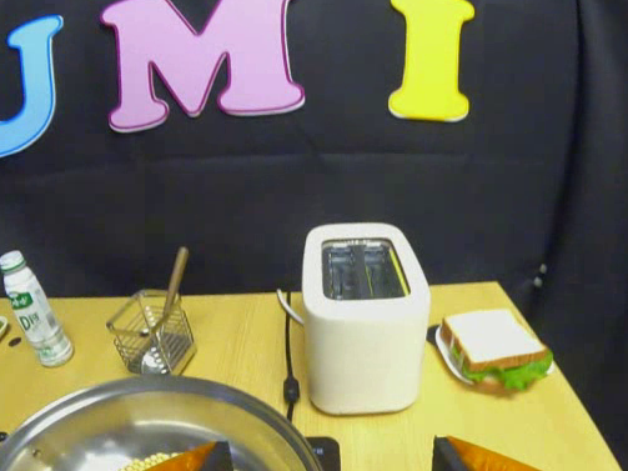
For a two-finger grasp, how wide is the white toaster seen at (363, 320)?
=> 0.115 meters
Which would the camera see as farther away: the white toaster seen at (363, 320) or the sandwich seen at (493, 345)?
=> The sandwich
